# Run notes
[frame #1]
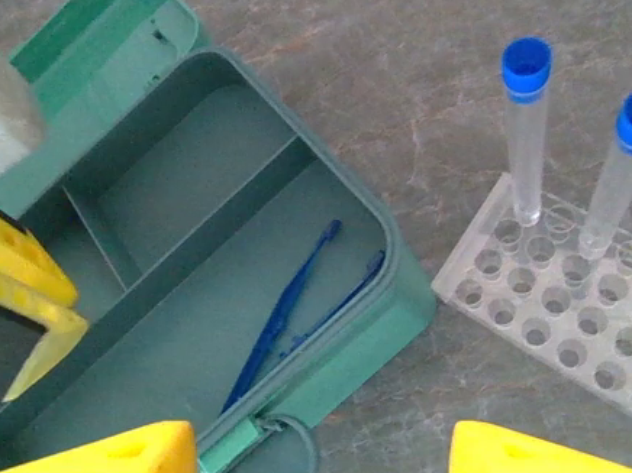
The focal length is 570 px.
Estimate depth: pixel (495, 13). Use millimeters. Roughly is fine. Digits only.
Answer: 371
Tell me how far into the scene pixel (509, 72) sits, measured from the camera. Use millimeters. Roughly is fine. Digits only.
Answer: 187
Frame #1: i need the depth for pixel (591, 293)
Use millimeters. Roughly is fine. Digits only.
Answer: 296
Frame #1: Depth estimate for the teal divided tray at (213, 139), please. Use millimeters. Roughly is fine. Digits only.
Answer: 295
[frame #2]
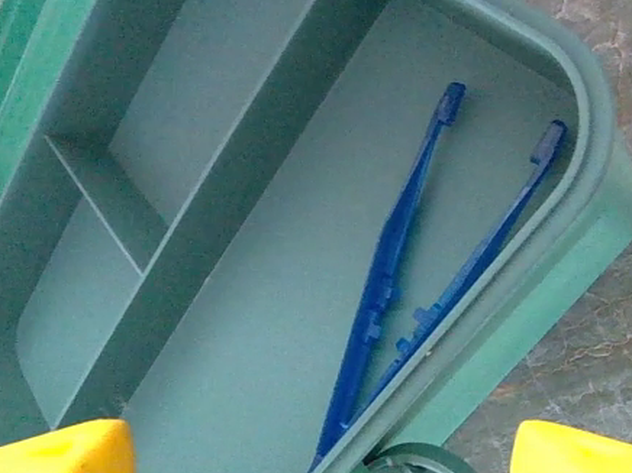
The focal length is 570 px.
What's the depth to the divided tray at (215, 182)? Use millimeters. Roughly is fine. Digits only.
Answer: 155
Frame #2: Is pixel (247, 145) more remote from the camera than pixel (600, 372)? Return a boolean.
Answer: False
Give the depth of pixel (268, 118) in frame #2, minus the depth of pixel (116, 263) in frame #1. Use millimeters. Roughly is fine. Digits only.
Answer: -120
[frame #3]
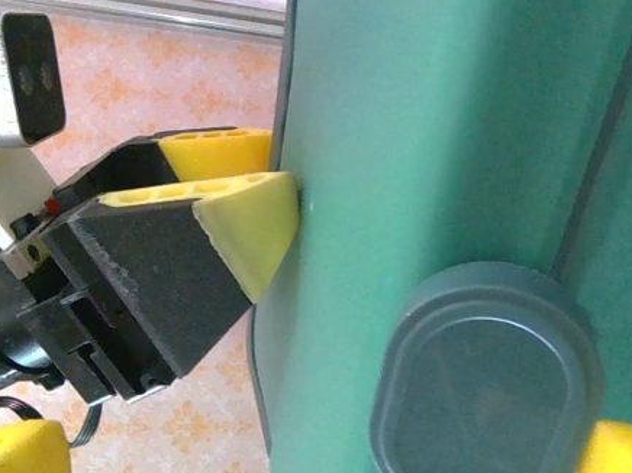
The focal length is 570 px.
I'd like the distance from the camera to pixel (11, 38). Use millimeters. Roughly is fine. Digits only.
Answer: 181
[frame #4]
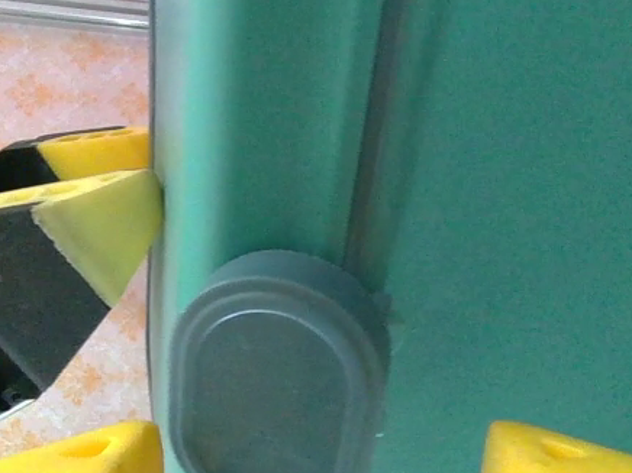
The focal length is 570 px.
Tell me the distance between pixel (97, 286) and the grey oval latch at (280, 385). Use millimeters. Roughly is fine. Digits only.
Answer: 98
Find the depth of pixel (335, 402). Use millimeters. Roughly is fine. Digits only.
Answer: 87
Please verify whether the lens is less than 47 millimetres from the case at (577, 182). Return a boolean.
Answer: False
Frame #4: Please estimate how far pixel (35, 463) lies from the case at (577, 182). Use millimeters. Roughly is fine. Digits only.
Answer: 104
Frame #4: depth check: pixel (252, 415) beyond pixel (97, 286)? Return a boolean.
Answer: False
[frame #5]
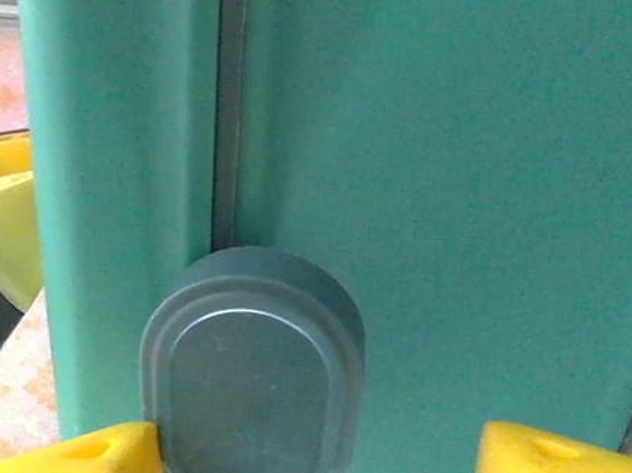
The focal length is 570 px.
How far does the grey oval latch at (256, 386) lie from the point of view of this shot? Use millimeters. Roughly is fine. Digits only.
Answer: 82
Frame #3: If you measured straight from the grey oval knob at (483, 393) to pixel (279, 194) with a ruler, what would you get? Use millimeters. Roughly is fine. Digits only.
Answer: 102
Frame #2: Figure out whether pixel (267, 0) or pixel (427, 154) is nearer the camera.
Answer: pixel (427, 154)
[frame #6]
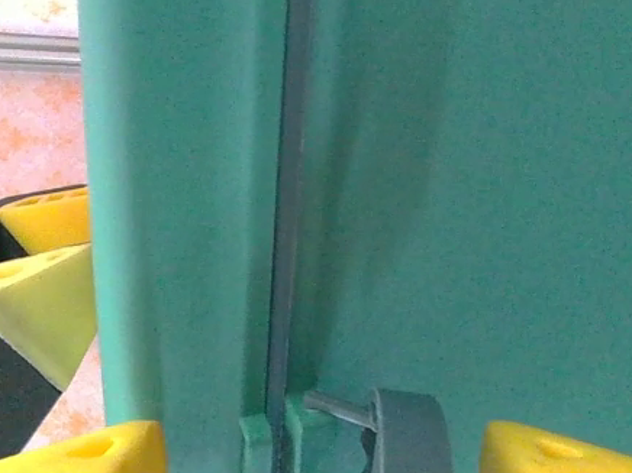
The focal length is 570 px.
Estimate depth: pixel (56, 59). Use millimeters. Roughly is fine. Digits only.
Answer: 738
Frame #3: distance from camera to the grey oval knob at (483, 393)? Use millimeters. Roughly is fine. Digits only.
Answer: 93
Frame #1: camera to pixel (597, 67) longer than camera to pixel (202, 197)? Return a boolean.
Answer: True
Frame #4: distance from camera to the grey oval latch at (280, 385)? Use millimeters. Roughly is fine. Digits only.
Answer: 87
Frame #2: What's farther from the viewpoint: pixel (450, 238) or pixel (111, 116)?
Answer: pixel (111, 116)
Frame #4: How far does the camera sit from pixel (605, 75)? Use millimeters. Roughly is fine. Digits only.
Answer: 103
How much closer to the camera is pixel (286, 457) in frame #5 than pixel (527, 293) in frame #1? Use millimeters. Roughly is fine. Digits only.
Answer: 217
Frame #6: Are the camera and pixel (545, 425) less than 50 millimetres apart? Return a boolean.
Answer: False
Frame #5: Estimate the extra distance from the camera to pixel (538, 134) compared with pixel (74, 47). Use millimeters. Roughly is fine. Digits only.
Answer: 32
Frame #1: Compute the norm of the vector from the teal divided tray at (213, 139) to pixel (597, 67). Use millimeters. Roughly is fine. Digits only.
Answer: 233
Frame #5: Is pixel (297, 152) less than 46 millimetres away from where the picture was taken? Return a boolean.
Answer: False
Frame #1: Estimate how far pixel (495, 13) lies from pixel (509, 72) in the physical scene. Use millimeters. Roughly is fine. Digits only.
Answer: 213
